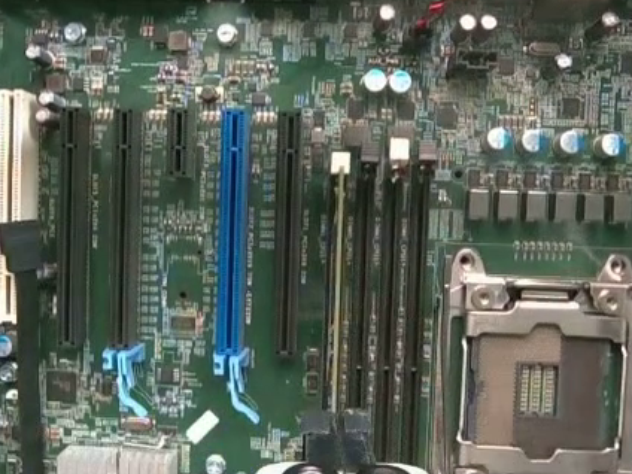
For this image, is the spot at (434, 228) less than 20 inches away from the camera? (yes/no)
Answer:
yes
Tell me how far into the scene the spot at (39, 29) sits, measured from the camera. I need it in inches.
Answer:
Relative to the camera, the spot at (39, 29) sits at a depth of 8.7 inches.
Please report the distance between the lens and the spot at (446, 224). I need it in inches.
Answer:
From the viewpoint of this photo, the spot at (446, 224) is 8.8 inches away.
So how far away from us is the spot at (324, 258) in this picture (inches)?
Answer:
The distance from the camera to the spot at (324, 258) is 8.8 inches.
